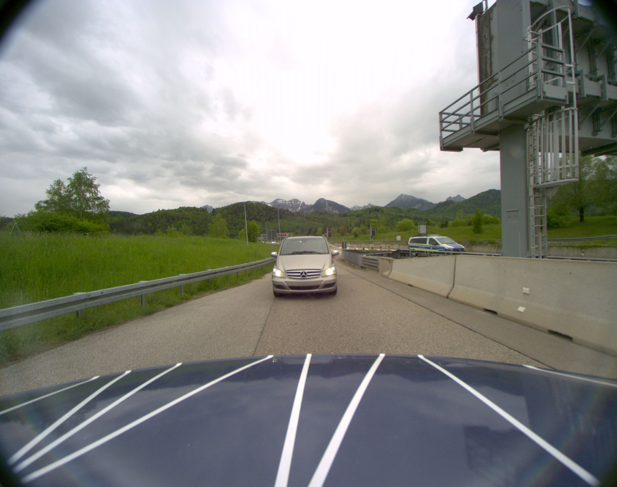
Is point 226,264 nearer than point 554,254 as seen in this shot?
Yes

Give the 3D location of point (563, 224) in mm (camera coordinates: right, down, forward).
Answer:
(40853, -3445, 34918)

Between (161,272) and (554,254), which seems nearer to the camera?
(161,272)

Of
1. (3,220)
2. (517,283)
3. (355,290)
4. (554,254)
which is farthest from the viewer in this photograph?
(554,254)

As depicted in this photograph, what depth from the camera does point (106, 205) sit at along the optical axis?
32165 mm

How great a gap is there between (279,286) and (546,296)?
203 inches

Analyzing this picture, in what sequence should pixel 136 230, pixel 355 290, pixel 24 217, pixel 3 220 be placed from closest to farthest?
pixel 355 290, pixel 3 220, pixel 24 217, pixel 136 230

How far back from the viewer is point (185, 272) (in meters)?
9.69

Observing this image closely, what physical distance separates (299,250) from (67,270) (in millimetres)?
7338

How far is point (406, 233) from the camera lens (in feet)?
229

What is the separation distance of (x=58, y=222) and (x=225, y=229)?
45.2 metres

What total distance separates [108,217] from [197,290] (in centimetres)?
3773

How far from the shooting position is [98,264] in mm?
7609

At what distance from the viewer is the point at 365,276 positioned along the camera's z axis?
1066cm

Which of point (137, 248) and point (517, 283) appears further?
point (137, 248)

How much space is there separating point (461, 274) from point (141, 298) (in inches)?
306

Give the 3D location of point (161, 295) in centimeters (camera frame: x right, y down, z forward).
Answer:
(-389, 131, 570)

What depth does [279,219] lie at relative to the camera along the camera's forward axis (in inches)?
2002

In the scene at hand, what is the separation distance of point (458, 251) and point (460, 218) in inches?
2463

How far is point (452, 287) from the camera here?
5.65 metres

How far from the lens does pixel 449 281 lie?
5785 mm

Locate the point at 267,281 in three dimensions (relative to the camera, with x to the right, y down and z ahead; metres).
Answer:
(-1.98, 1.68, 10.14)

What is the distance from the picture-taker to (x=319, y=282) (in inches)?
226
